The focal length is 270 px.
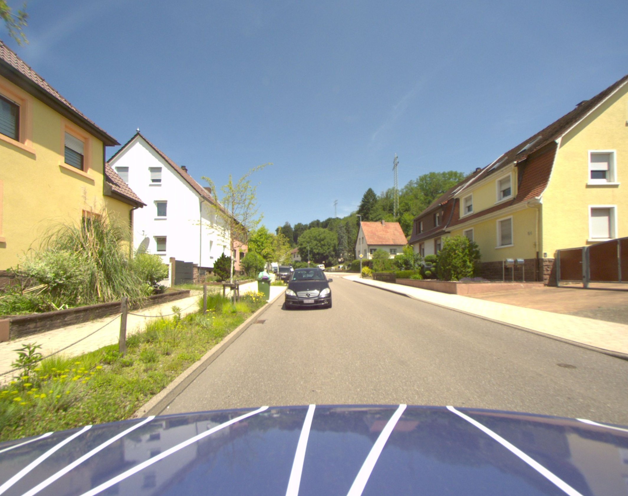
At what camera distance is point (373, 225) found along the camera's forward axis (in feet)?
196

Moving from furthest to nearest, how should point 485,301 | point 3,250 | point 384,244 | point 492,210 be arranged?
point 384,244
point 492,210
point 485,301
point 3,250

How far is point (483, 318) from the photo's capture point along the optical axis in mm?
7939

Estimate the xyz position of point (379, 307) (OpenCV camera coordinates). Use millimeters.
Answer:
(2685, 2451, 10750)

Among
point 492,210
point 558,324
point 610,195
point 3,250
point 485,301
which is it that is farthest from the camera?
point 492,210

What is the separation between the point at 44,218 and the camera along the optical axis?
8.88 metres

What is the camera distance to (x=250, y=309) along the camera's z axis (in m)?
9.53

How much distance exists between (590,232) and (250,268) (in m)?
26.3

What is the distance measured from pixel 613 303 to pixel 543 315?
107 inches

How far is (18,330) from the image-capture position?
16.8ft

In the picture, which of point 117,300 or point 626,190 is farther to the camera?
point 626,190

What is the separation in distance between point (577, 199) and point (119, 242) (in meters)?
19.2

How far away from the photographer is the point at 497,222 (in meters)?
16.0

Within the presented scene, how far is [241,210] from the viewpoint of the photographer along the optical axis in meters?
9.25

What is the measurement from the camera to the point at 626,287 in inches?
381

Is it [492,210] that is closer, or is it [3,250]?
[3,250]

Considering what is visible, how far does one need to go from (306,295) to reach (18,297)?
768 centimetres

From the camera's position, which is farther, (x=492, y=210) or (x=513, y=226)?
(x=492, y=210)

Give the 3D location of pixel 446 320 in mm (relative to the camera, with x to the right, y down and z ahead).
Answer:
(4027, 2206, 7957)

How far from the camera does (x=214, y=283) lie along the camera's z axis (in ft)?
69.0

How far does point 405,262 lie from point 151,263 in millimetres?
17525

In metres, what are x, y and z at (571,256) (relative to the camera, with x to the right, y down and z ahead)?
(11.38, 0.43, 11.87)

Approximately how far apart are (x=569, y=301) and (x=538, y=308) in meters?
1.53
